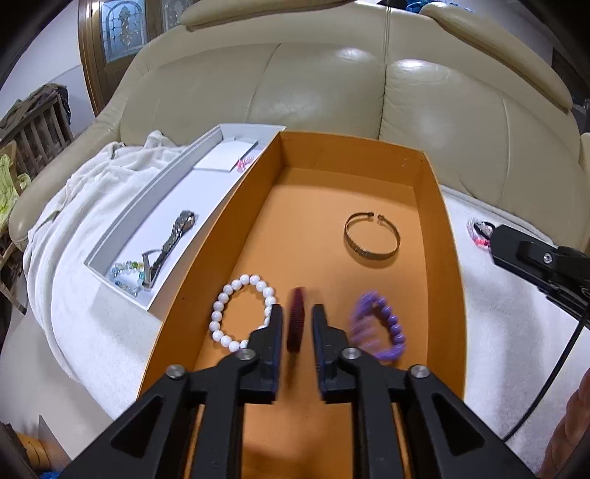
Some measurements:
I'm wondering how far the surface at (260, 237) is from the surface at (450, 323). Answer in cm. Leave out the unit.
19.9

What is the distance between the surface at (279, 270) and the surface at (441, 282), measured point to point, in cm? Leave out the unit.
15.1

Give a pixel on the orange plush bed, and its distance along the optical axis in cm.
can't see any orange plush bed

